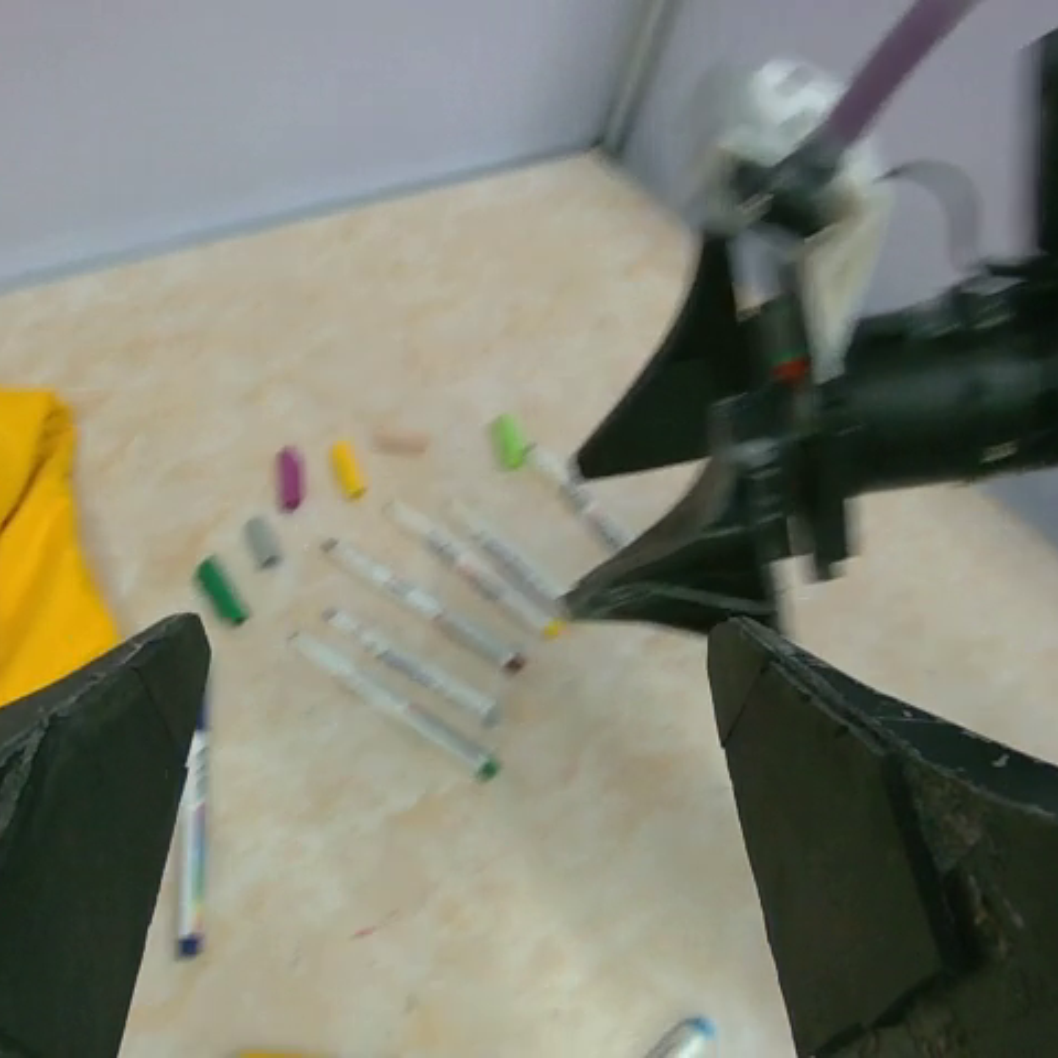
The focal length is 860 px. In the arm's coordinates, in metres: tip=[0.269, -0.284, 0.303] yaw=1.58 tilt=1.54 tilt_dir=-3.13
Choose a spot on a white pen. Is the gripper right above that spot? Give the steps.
White pen: at (426, 673)
Spot straight below the gripper: (360, 984)
Error right in the picture ≈ 0.023 m
Error up in the picture ≈ 0.150 m
Picture right, in the arm's axes = (cos(yaw), sin(yaw)) = (cos(1.58), sin(1.58)) = (-0.009, 1.000)
Picture up, in the arm's axes = (-sin(yaw), cos(yaw)) = (-1.000, -0.009)
Move = error right * picture right + error up * picture up = 0.023 * (-0.009, 1.000) + 0.150 * (-1.000, -0.009) = (-0.150, 0.022) m
New position = tip + move = (0.269, -0.284) + (-0.150, 0.022) = (0.119, -0.262) m
Length of the move = sqrt((-0.150)^2 + 0.022^2) = 0.152 m
Lined up (within 0.02 m)? 0.152 >= 0.02, so no
